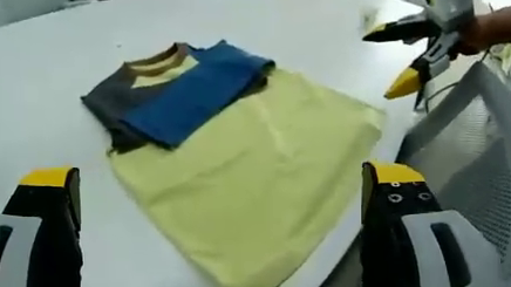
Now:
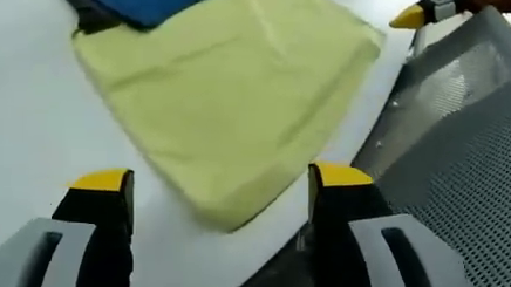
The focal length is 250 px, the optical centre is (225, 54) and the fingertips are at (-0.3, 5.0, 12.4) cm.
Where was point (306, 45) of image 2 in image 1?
[310, 144]
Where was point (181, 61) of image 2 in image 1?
[203, 176]
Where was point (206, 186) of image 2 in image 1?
[234, 273]
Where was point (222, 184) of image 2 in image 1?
[246, 270]
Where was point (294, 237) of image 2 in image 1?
out of view
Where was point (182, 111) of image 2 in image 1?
[210, 219]
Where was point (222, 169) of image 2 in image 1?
[245, 260]
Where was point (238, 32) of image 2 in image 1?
[249, 144]
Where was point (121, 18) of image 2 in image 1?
[148, 139]
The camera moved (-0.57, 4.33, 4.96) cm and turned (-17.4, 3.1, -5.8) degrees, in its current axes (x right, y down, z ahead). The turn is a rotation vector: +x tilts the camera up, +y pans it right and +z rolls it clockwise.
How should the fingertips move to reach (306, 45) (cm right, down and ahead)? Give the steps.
In image 1: (310, 144)
Lens distortion: too large to triangulate
Depth by eye ≈ 28.1 cm
Right of the camera ≈ 9.5 cm
Down from the camera ≈ -1.1 cm
From the fingertips = (right, down, depth) - fingertips = (9.5, -1.1, 28.1) - (-0.3, 5.0, 12.4) = (9.8, -6.1, 15.7) cm
Would the fingertips close on that exact spot? no
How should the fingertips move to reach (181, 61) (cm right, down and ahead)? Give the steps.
In image 1: (203, 176)
Lens distortion: too large to triangulate
Depth by eye ≈ 22.9 cm
Right of the camera = (x - centre x) * depth / focal length = (181 - 225) * 22.9 / 250 = -4.0 cm
Down from the camera = (y - centre y) * depth / focal length = (61 - 54) * 22.9 / 250 = 0.6 cm
From the fingertips = (right, down, depth) - fingertips = (-4.0, 0.6, 22.9) - (-0.3, 5.0, 12.4) = (-3.7, -4.4, 10.5) cm
Would the fingertips close on that exact spot? no
